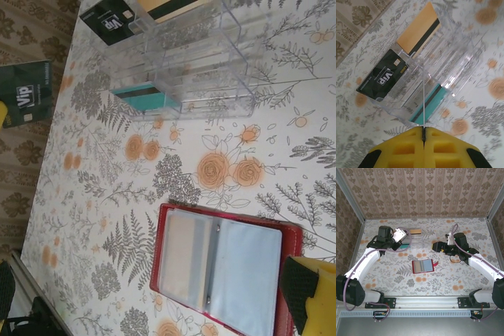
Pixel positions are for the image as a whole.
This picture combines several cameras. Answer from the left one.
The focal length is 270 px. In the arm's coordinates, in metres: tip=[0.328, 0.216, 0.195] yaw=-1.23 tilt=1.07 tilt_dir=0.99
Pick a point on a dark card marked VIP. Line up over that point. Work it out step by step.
Dark card marked VIP: pixel (24, 94)
Going straight down, the gripper lands at: (322, 263)
Offset right in the image ≈ -0.172 m
Offset up in the image ≈ 0.162 m
Image right, in the arm's axes = (cos(yaw), sin(yaw)) = (cos(-1.23), sin(-1.23)) = (0.334, -0.942)
Image up, in the arm's axes = (-sin(yaw), cos(yaw)) = (0.942, 0.334)
Move = offset right * image right + offset up * image up = -0.172 * (0.334, -0.942) + 0.162 * (0.942, 0.334) = (0.095, 0.216) m
New position = tip + move = (0.328, 0.216) + (0.095, 0.216) = (0.423, 0.432) m
Distance to move = sqrt(0.095^2 + 0.216^2) = 0.236 m
Already lined up (within 0.02 m)? 0.236 >= 0.02, so no
